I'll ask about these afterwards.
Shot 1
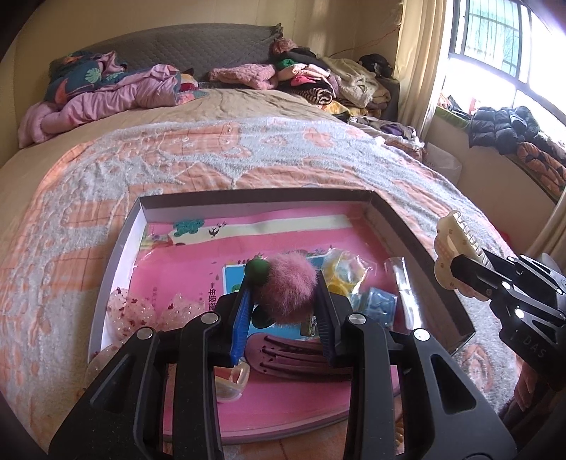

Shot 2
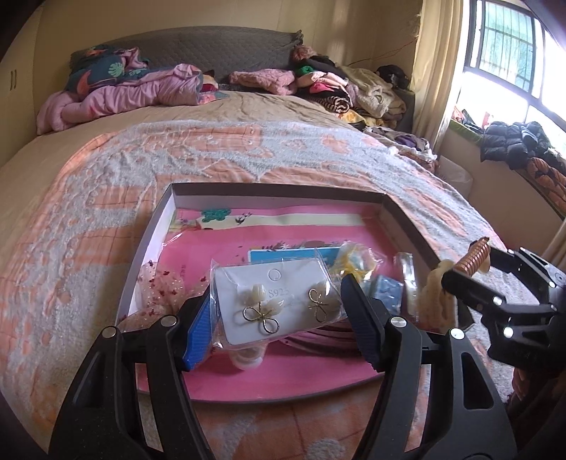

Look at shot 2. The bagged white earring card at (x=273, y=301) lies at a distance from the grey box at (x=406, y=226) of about 23.0 centimeters.
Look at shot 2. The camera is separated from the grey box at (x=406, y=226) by 25.4 centimeters.
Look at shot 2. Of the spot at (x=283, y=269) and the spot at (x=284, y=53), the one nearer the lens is the spot at (x=283, y=269).
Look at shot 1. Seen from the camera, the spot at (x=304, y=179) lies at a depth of 35.1 centimeters.
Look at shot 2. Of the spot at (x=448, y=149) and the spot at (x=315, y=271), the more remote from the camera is the spot at (x=448, y=149).
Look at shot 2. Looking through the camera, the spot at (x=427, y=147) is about 117.6 centimeters away.
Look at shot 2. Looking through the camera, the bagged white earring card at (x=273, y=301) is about 10.0 centimeters away.
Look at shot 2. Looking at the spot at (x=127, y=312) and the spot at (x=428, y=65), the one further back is the spot at (x=428, y=65).
